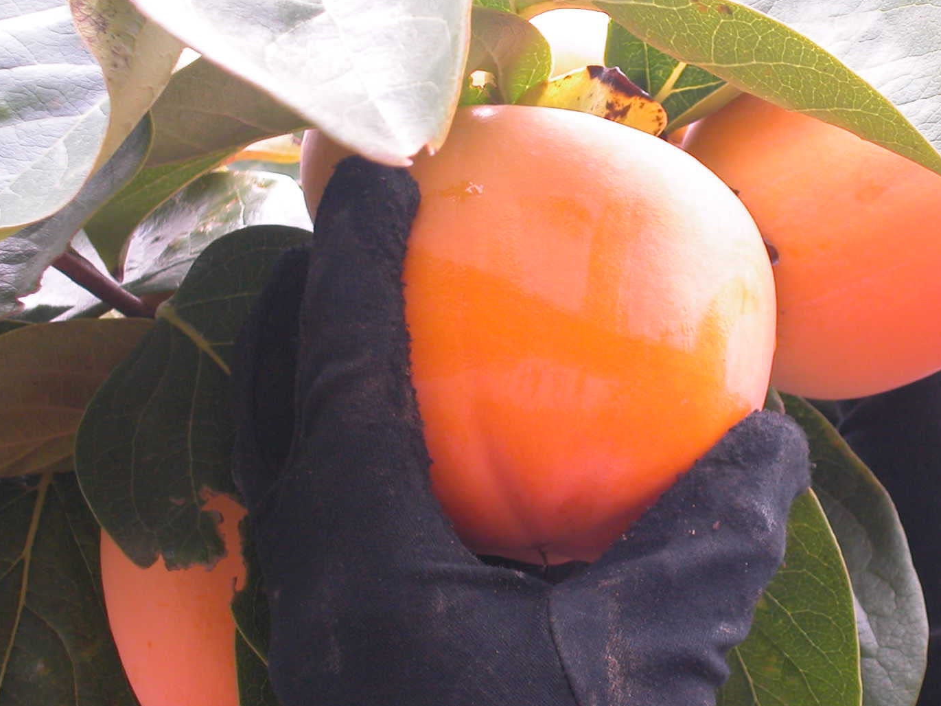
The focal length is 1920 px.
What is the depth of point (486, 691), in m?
0.364
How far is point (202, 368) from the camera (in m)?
0.424
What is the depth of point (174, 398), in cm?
42.0
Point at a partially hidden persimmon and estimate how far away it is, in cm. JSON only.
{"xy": [572, 323], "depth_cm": 35.7}
